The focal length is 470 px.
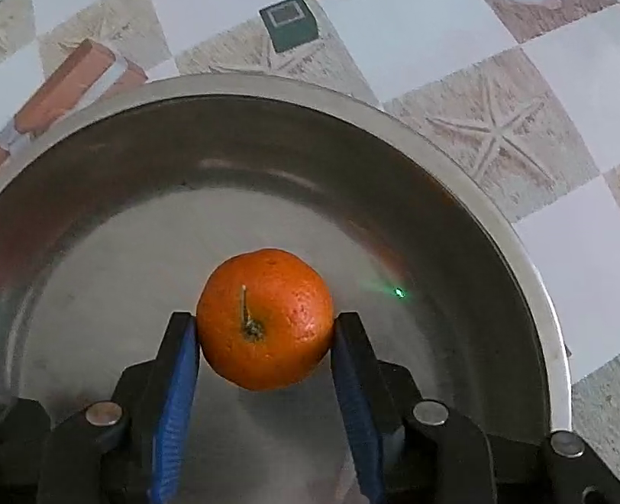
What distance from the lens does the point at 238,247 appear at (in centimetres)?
16.7

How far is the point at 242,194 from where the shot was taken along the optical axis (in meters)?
0.168

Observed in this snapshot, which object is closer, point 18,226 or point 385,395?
point 385,395

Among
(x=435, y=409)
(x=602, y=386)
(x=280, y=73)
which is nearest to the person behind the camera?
(x=435, y=409)

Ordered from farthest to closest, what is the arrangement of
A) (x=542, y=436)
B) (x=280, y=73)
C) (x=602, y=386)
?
(x=280, y=73) > (x=602, y=386) > (x=542, y=436)

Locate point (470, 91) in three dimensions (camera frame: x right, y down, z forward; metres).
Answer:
(0.063, -0.060, 0.165)

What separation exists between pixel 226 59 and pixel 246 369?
0.130 meters

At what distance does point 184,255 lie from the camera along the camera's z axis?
17.0cm

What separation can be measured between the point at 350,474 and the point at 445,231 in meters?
0.088

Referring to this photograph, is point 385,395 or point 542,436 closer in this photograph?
point 385,395

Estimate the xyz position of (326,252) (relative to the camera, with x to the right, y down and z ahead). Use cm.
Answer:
(0.6, 0.0, 16.2)

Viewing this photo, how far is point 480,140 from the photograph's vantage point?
6.38 inches

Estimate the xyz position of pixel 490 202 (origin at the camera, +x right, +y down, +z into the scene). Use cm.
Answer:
(5.2, -1.3, 12.6)

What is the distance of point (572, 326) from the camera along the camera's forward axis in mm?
147

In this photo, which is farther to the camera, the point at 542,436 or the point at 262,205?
the point at 262,205

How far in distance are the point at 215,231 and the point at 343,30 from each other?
0.097 m

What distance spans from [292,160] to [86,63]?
121 millimetres

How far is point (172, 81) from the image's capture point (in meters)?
0.147

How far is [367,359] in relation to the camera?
0.099 metres

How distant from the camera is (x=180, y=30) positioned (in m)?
0.187

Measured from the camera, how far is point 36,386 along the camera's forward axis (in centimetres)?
17.0

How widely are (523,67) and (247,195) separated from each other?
0.398ft
